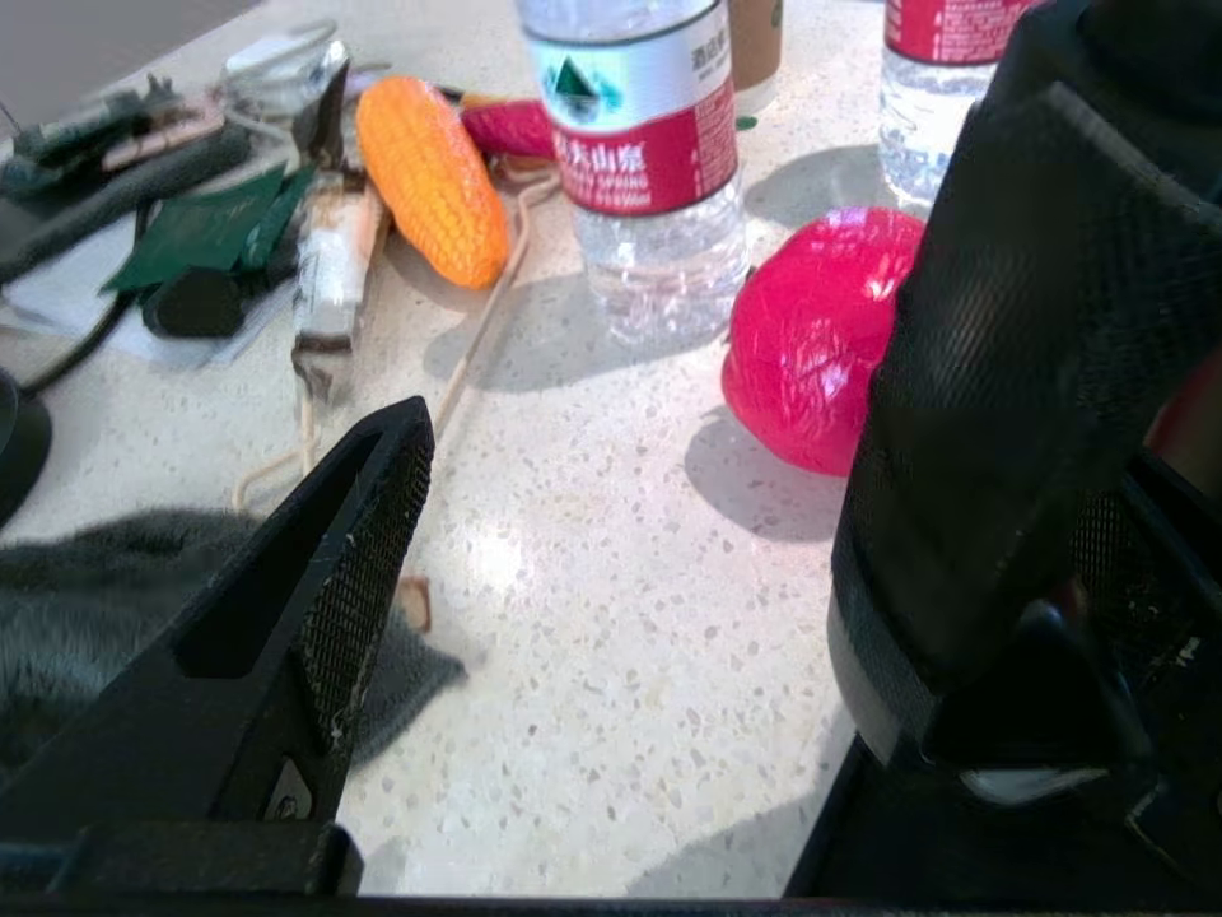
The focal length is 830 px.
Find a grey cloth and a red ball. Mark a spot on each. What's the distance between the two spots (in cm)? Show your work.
Grey cloth: pixel (7, 610), depth: about 21.9 cm
Red ball: pixel (815, 339), depth: about 22.2 cm
Offset in the image plane: about 22.9 cm
Depth offset = 22.2 - 21.9 = 0.3 cm
Distance = sqrt(offset in the image plane^2 + depth offset^2) = sqrt(22.9^2 + 0.3^2) = 22.9 cm
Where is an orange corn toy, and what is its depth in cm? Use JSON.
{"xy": [432, 178], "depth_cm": 35.2}
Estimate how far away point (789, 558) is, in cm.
25.0
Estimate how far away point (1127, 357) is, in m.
0.07
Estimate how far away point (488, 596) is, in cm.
25.8
